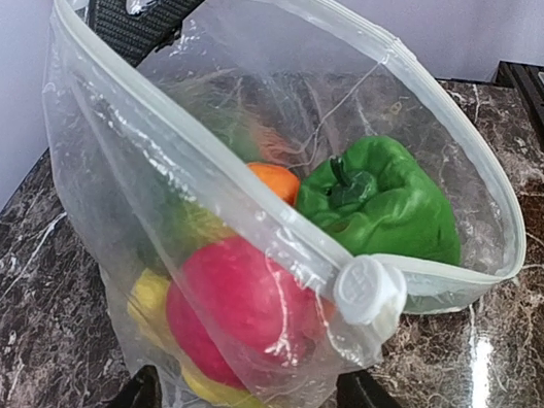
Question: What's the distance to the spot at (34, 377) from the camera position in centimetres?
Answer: It's roughly 25.2cm from the lens.

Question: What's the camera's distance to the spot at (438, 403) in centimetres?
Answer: The depth is 20.4cm.

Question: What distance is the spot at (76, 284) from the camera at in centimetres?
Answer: It's 31.5cm away.

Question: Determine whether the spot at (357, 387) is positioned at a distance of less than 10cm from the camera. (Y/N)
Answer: Y

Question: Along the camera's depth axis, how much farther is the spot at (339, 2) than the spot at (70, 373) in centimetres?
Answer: The spot at (339, 2) is farther by 20.0cm.

